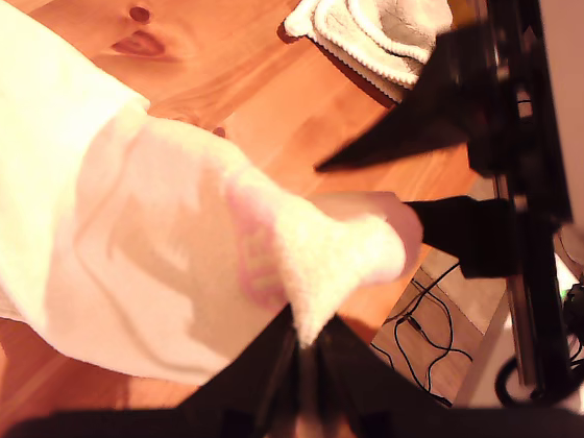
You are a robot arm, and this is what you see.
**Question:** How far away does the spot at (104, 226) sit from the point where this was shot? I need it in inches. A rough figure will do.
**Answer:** 13

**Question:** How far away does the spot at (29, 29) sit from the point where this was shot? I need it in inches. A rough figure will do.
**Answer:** 13

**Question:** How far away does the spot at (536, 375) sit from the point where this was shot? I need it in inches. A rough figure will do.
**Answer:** 7

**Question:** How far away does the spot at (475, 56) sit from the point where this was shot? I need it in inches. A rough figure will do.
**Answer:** 7

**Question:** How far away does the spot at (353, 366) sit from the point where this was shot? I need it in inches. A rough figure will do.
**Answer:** 4

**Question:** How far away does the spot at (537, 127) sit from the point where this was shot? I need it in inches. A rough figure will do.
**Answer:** 6

